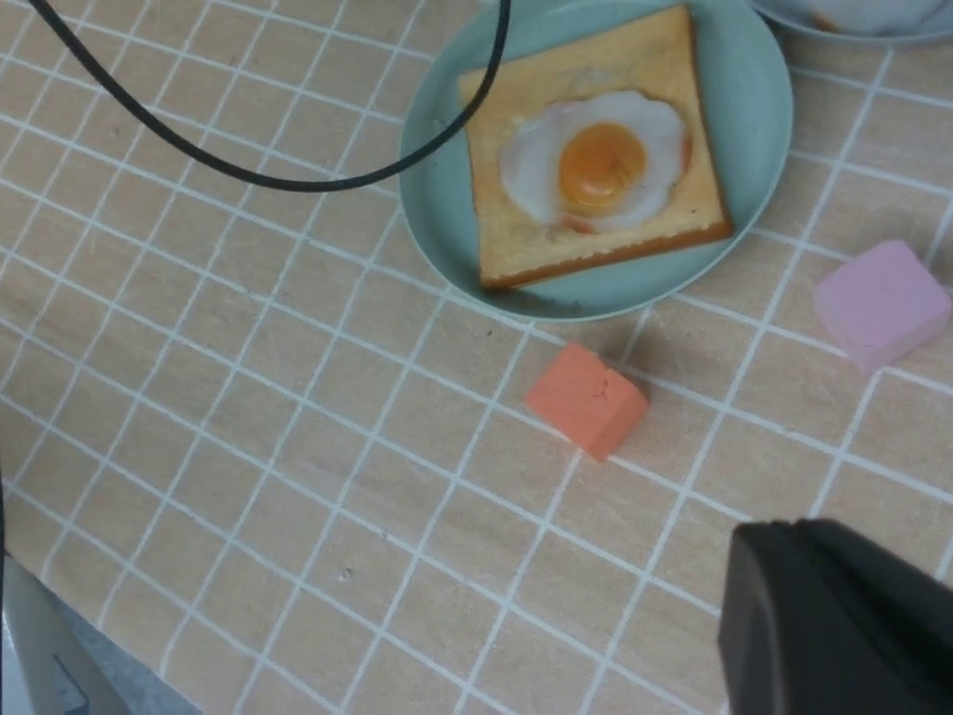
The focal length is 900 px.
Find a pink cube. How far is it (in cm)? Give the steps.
Pixel: (884, 306)
Edges: (854, 259), (911, 350)
Span in the image = sqrt((911 - 854)^2 + (350 - 259)^2) = 107 px
Physical span ≈ 4.2 cm
Distance from the camera = focal length * physical span / span in the image = 900 * 4.2 / 107 = 35.3 cm
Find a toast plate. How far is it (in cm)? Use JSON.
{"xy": [744, 77], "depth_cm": 41.6}
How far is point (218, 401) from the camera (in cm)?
48.5
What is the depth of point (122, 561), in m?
0.480
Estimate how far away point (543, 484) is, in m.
0.406
